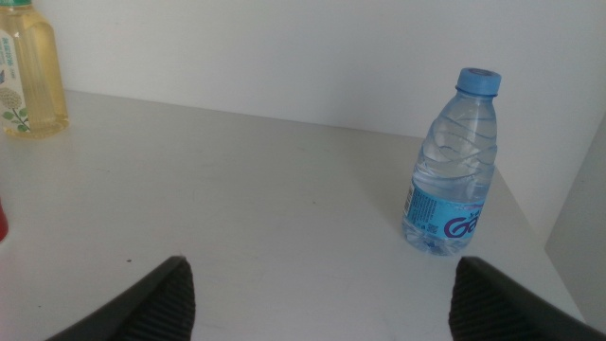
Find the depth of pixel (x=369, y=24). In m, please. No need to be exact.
0.57

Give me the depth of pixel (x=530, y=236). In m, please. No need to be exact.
0.44

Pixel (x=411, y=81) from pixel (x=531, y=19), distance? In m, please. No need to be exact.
0.16

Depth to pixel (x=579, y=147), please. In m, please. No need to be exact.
0.61

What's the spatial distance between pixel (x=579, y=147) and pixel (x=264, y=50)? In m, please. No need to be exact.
0.47

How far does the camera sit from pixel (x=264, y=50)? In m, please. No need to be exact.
0.60

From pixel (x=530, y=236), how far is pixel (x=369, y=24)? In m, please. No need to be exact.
0.32

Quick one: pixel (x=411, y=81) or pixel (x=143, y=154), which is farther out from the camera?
pixel (x=411, y=81)

